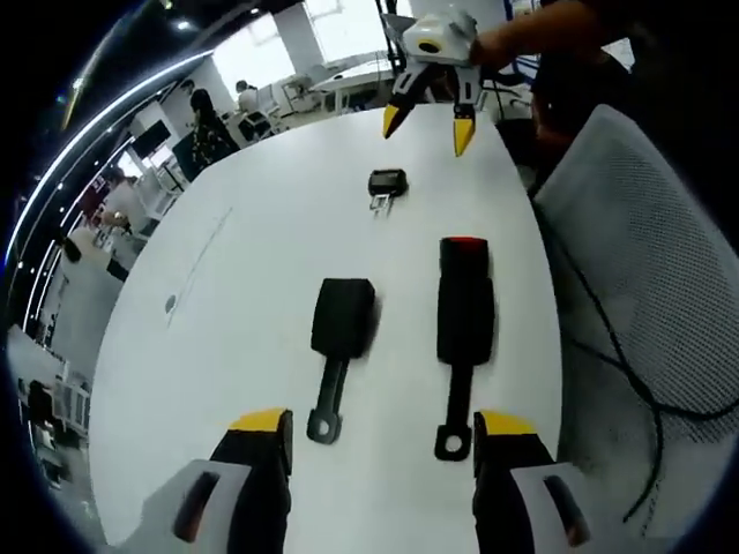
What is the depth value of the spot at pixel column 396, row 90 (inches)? 9.5 inches
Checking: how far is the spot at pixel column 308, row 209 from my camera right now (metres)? 0.354 metres
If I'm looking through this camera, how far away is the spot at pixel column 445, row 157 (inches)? 14.1 inches
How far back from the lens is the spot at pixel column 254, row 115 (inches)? 95.3 inches
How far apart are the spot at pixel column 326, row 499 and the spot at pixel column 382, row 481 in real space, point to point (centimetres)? 5.6 centimetres
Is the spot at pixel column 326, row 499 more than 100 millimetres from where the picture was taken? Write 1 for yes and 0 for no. 1
